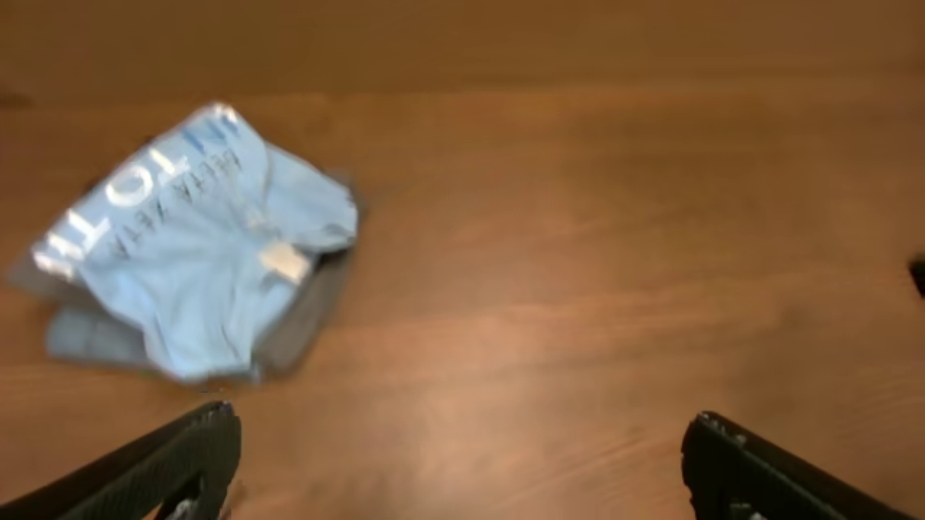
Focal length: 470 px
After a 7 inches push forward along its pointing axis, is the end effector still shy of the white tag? yes
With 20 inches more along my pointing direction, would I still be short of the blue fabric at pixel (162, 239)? no
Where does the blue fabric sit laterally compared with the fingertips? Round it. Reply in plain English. With respect to the gripper tips, the lateral displacement of the blue fabric is 11 inches to the left.
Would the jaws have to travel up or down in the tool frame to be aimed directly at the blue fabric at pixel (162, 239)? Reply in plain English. In the gripper's own frame, pointing straight at the blue fabric at pixel (162, 239) requires the gripper to move down.
